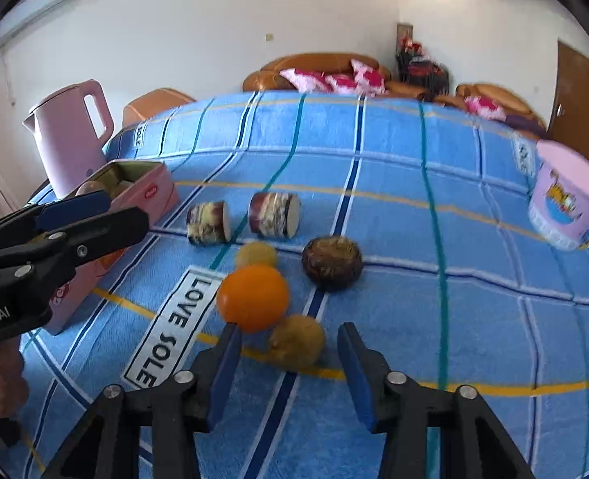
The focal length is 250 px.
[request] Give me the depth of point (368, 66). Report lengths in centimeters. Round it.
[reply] It's about 252 centimeters away.
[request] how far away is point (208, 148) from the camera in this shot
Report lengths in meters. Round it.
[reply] 0.33 meters from the camera.
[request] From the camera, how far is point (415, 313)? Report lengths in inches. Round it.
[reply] About 5 inches from the camera.
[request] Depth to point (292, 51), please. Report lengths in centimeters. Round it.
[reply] Somewhere near 224 centimeters.
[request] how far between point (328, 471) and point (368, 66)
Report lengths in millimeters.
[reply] Approximately 3470 millimeters.
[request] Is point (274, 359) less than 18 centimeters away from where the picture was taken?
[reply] yes
